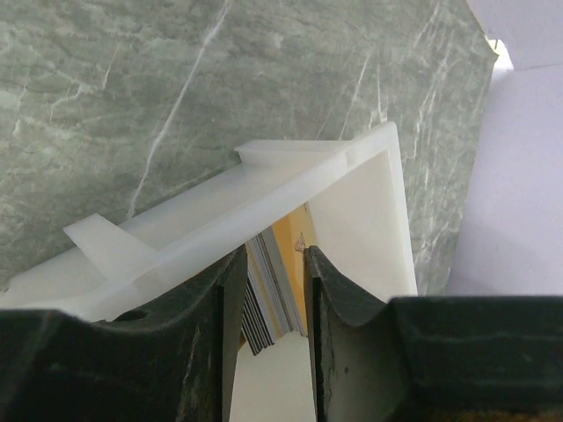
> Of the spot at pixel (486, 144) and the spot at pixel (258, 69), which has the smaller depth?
The spot at pixel (258, 69).
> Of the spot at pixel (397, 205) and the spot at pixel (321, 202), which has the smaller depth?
The spot at pixel (397, 205).
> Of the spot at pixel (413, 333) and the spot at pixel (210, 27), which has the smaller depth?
The spot at pixel (413, 333).
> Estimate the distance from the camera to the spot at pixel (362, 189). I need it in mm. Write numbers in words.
One hundred sixty-eight millimetres.
